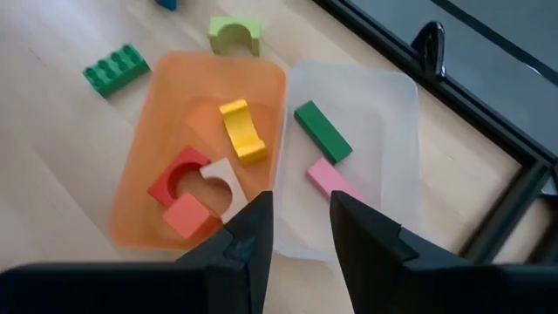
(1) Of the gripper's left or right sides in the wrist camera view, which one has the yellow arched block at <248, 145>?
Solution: Left
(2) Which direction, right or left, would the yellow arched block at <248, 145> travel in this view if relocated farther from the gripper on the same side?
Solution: Left
